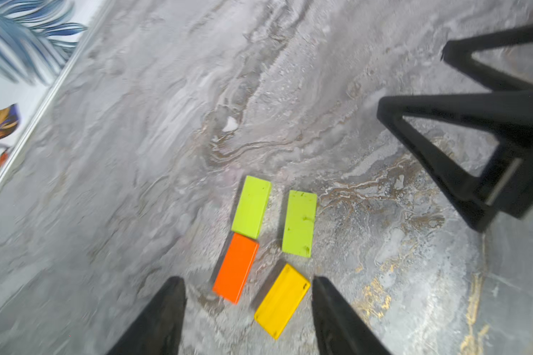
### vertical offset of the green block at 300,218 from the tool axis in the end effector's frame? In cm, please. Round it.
down 8

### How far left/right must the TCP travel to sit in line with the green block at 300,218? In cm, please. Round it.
right 5

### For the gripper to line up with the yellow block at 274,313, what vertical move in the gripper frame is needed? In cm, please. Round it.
down 15

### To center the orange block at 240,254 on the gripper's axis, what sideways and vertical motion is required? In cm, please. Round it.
left 1 / down 11

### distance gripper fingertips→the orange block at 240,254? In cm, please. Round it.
17

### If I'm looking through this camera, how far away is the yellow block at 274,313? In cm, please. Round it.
23

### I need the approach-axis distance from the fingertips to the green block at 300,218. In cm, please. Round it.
13

